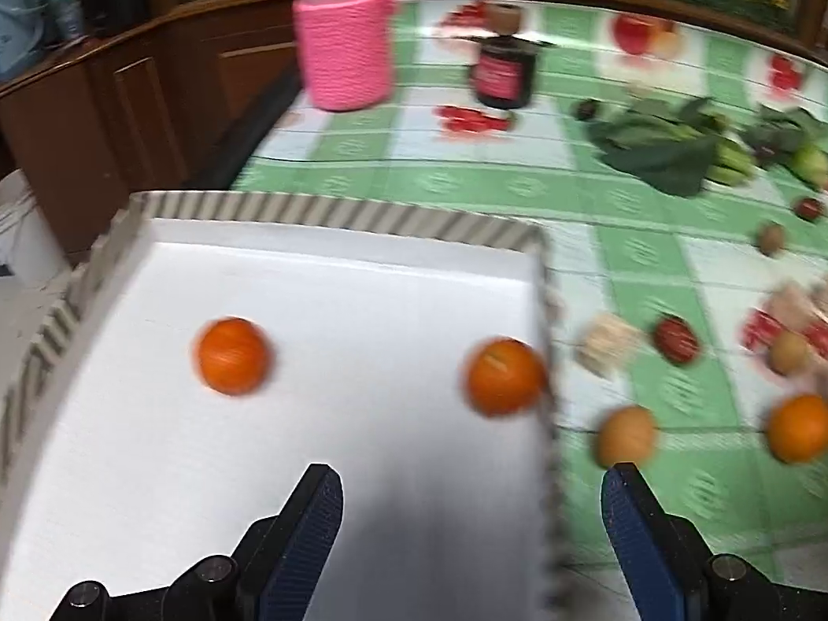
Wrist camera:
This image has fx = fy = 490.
How about the big orange at <504, 377>, does it exceed 0.01 meters across? (Y/N)
Answer:
Y.
Estimate the camera's range to the big orange at <504, 377>. Use m. Round it.
Answer:
0.18 meters.
What distance is the tan round fruit at <627, 434> from the camera at (m)? Round it.
Answer:
0.18 meters.
